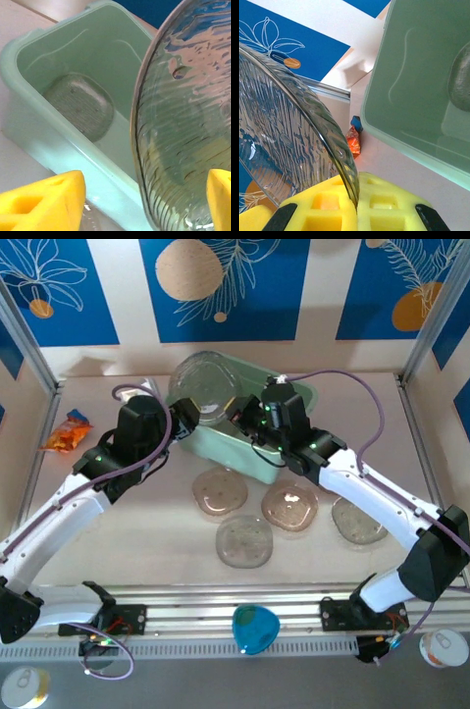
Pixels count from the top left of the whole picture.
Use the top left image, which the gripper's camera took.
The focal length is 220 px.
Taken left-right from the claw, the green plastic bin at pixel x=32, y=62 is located fourteen centimetres left.
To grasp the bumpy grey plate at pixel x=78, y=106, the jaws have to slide left.
